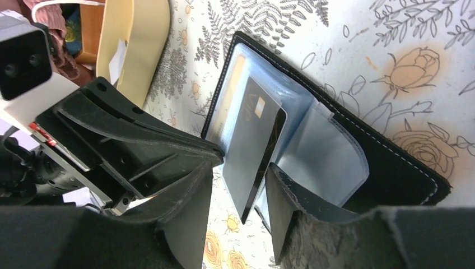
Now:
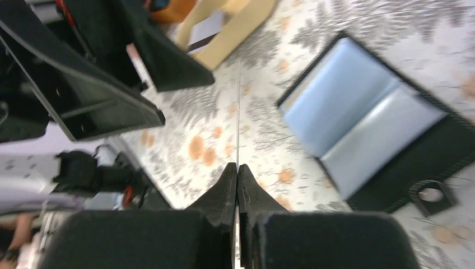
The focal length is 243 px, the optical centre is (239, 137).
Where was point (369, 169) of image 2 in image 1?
hidden
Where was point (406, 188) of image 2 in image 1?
hidden
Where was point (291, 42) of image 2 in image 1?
[197, 58]
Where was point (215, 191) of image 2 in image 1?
on the gripper
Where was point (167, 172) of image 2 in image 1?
hidden
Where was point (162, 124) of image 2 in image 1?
moved
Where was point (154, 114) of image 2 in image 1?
moved
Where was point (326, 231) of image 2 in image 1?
on the gripper
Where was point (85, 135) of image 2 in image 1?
moved
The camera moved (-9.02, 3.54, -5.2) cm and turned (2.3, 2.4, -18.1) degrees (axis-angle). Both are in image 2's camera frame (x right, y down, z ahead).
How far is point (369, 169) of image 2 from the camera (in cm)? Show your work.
Match in image 1: hidden, so can't triangulate
Depth by eye ≈ 18.1 cm
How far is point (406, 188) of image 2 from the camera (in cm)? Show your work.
Match in image 1: hidden, so can't triangulate
Depth by eye ≈ 18.0 cm
